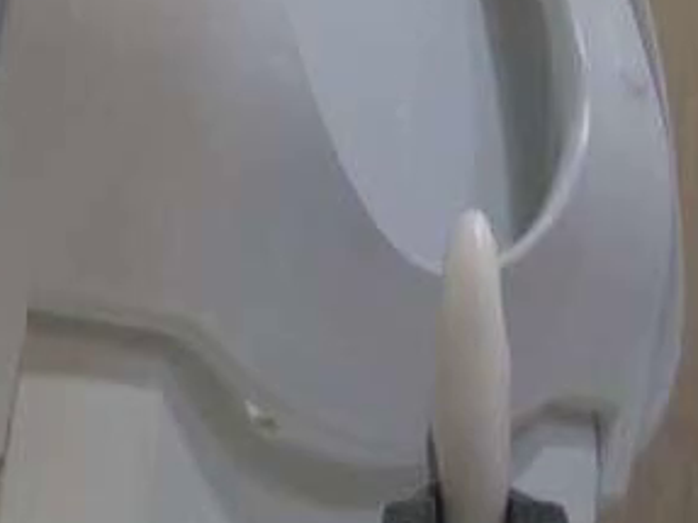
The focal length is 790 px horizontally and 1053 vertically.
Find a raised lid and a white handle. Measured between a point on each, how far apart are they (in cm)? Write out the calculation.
Raised lid: at (363, 98), depth ≈ 41.9 cm
White handle: at (470, 327), depth ≈ 19.4 cm
Difference in the image plane ≈ 9.4 cm
Depth difference = 41.9 − 19.4 = 22.5 cm
Distance = √(difference in the image plane² + depth difference²) = √(9.4² + 22.5²) = 24.4 cm
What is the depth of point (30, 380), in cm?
26.4
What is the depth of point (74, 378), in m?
0.27
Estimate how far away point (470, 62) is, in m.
0.48
